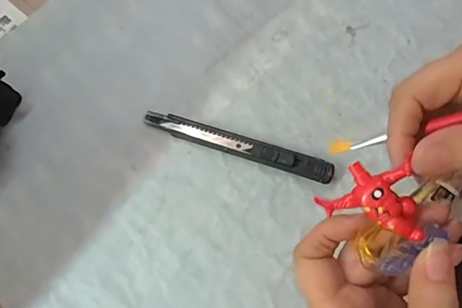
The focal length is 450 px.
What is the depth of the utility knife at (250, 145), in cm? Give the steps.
Opposite edges: (144, 115), (333, 175)
Real size parallel to the image plane ≈ 14.0 cm
Size in the image = √((333 − 144)² + (175 − 115)²) = 198 px
Depth = focal length × real size / size in the image = 450 × 14.0 / 198 = 31.8 cm
